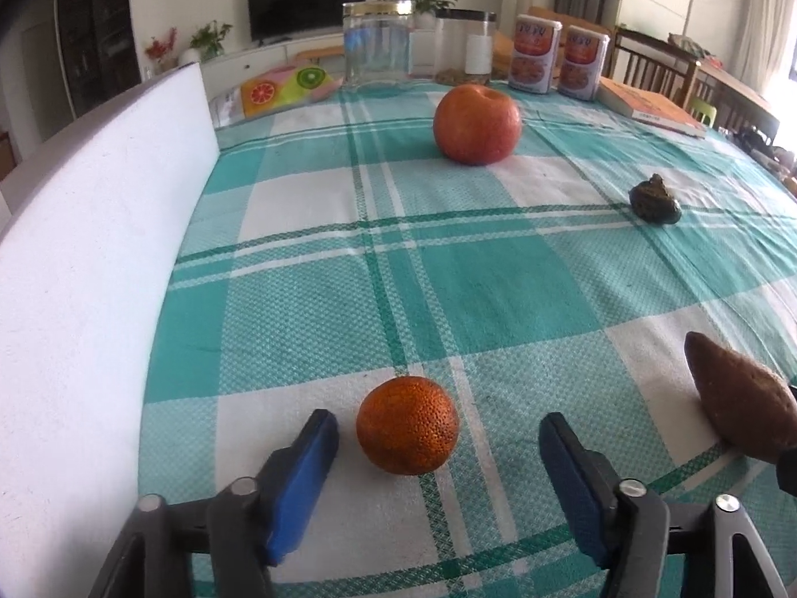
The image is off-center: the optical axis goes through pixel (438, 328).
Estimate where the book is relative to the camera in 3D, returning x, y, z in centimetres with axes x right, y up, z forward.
(31.0, 34.2, 40.5)

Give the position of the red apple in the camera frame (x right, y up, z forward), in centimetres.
(2.8, 14.1, 21.7)

